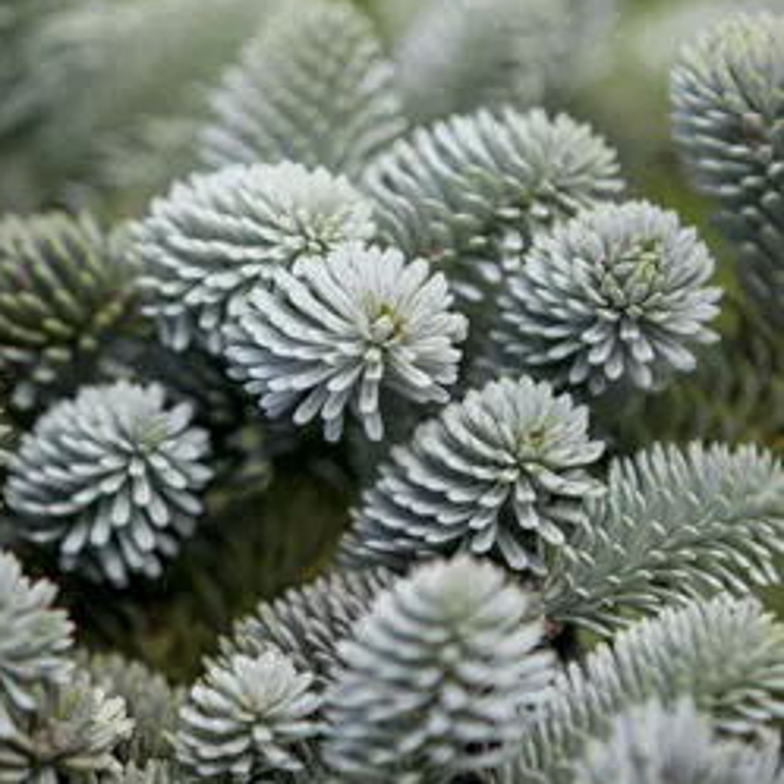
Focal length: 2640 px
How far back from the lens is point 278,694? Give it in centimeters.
about 33.1 centimeters
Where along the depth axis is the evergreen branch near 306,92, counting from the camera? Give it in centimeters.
about 40.2 centimeters
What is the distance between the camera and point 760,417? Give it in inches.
about 15.7 inches
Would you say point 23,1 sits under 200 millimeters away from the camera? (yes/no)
no
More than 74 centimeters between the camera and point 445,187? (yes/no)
no
